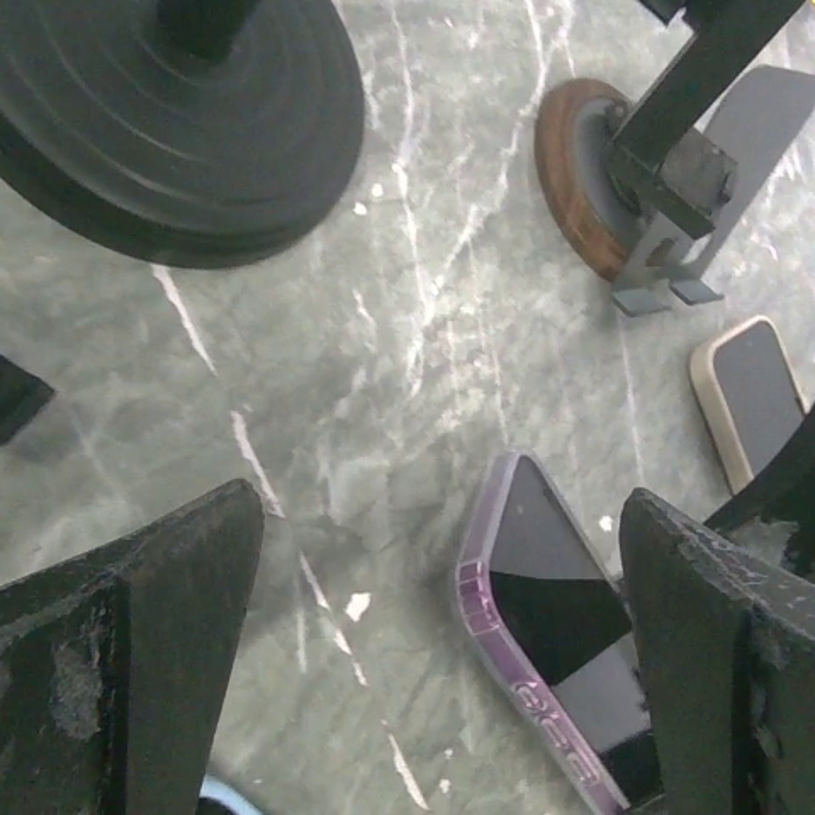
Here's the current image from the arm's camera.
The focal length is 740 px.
[request] What advance is still needed to bring the fingertips level with the phone located at (746, 389)?
A) 0.22 meters
B) 0.10 meters
C) 0.15 meters
D) 0.32 meters
[reply] C)
[request] Checking alignment with the wooden disc located at (596, 245): does the arm go left or right?
A) right
B) left
[reply] A)
[request] Camera view: the phone located at (746, 389) left or right of the gripper?
A) right
B) left
[reply] A)
[request] distance camera the wooden disc located at (596, 245)
A) 0.56 meters
B) 0.08 meters
C) 0.16 meters
D) 0.30 meters
[reply] D)
